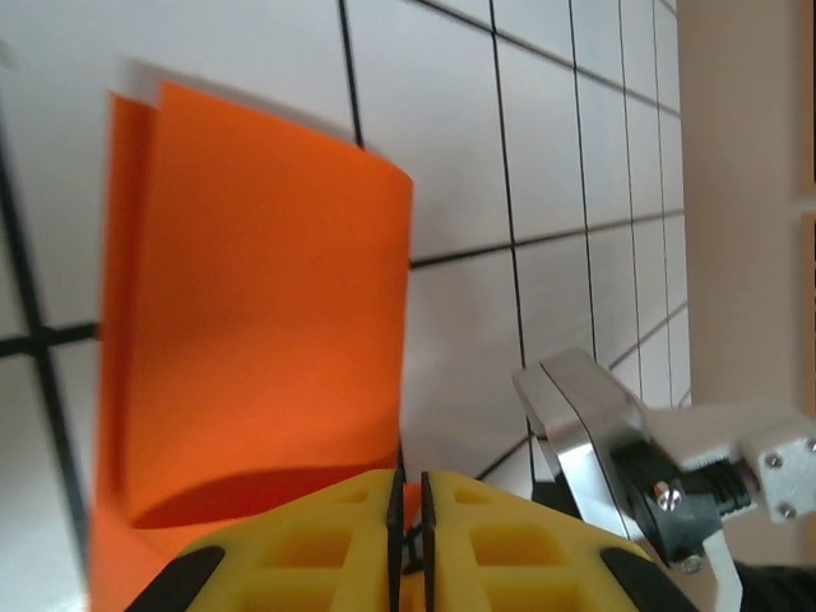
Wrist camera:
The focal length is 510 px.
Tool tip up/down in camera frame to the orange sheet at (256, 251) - Up
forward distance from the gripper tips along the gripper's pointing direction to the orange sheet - 5.8 cm
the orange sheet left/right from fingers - 4.1 cm to the left
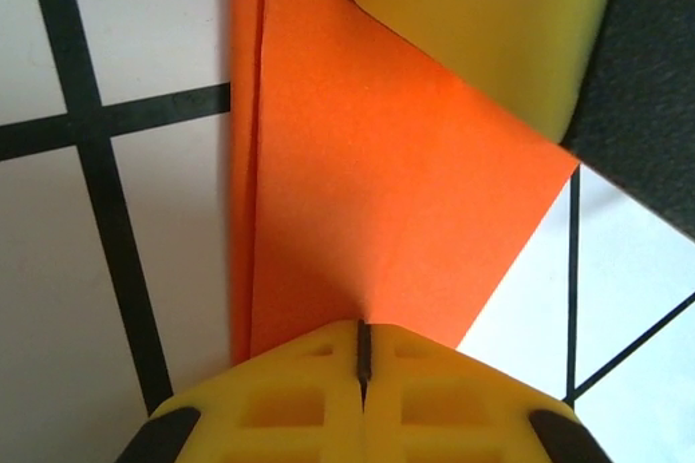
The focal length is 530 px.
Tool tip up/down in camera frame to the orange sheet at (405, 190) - Up
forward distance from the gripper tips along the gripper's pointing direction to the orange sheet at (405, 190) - 1.2 cm
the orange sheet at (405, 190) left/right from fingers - 0.7 cm to the right
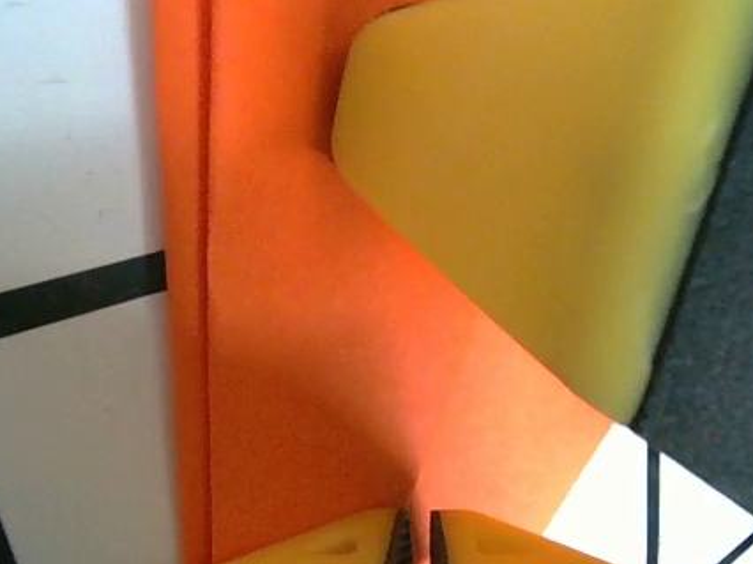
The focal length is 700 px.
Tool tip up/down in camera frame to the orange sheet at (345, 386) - Up
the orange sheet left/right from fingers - 0.9 cm to the left
